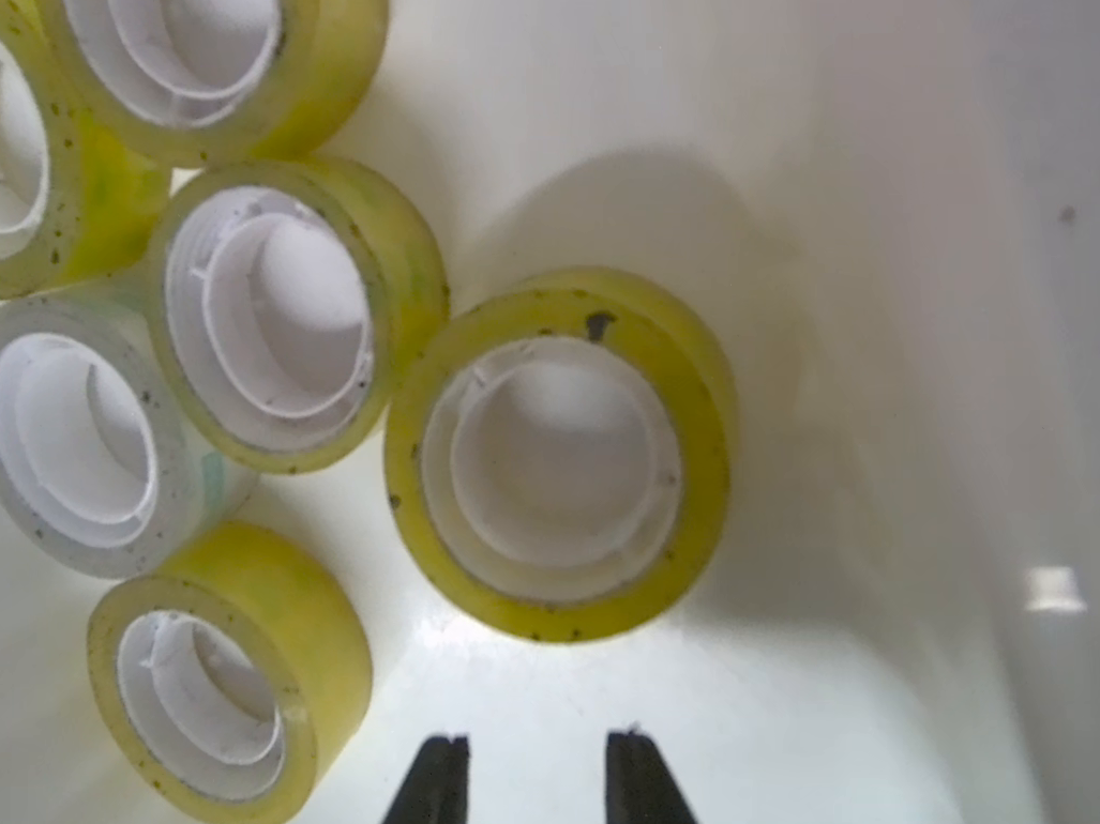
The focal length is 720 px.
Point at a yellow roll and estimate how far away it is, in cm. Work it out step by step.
Location: (280, 664)
Edges: (162, 564), (310, 791)
Size in the image = √((310 - 162)² + (791 - 564)²) = 271 px
True size ≈ 4.4 cm
Depth = focal length × true size / size in the image = 720 × 4.4 / 271 = 11.7 cm
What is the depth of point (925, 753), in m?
0.105
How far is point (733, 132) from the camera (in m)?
0.094
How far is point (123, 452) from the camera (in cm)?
13.5
